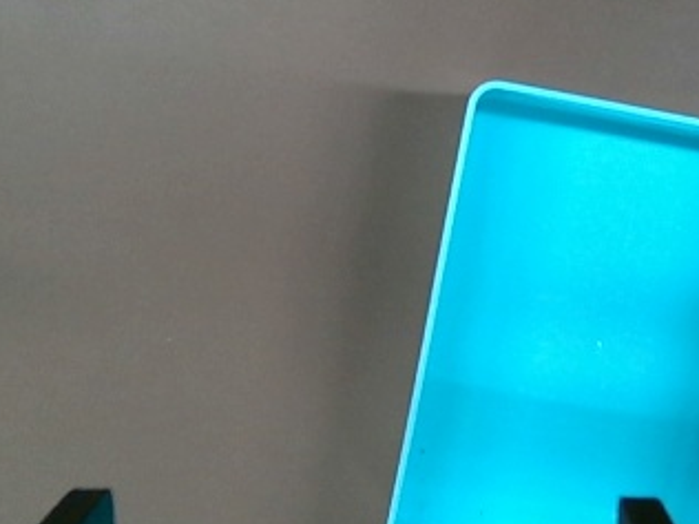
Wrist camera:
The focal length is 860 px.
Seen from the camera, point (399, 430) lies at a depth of 0.587 m.
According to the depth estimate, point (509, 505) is 0.594 m from the camera.
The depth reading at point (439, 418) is 0.584 m.
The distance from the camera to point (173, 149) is 0.557 m.
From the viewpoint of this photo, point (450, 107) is 0.537 m away.
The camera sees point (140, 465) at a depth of 0.606 m.
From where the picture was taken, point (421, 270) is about 0.562 m away.
